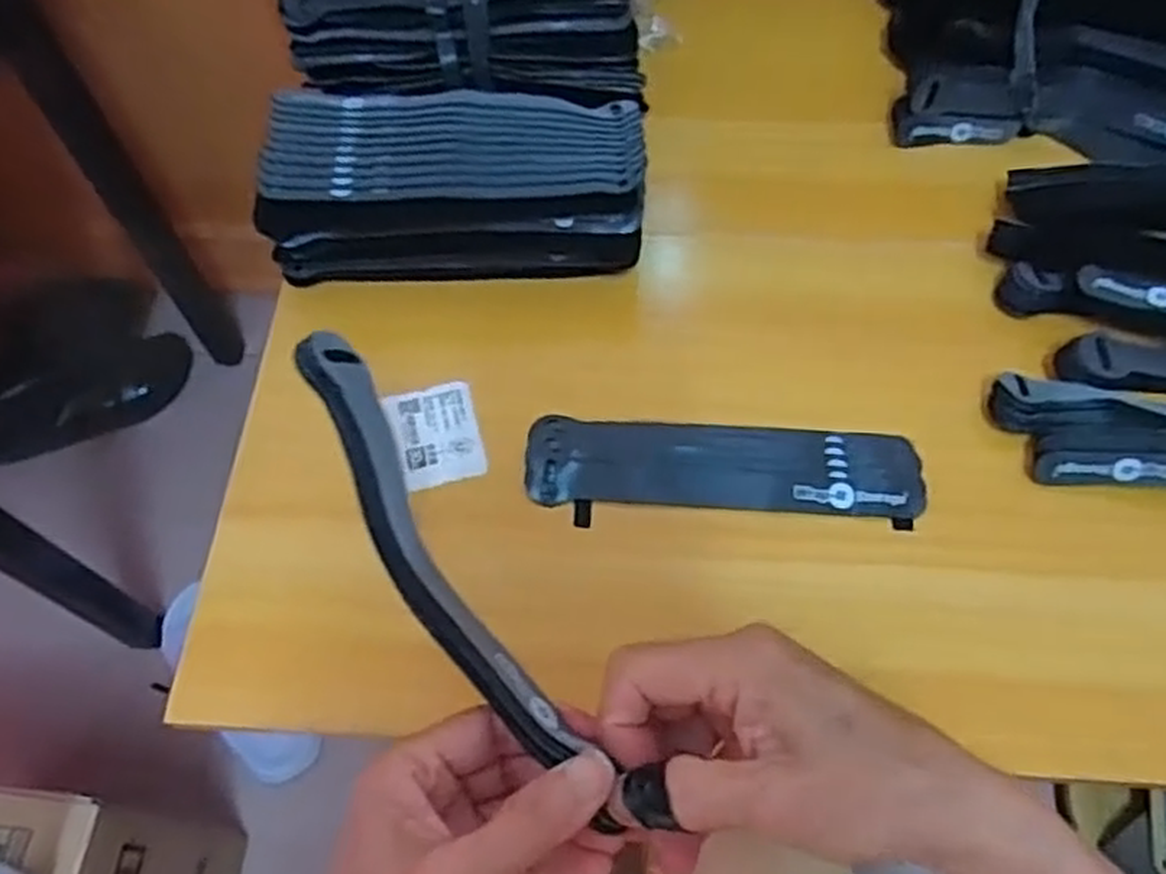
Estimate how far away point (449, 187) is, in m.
0.468
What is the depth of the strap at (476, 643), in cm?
29.5
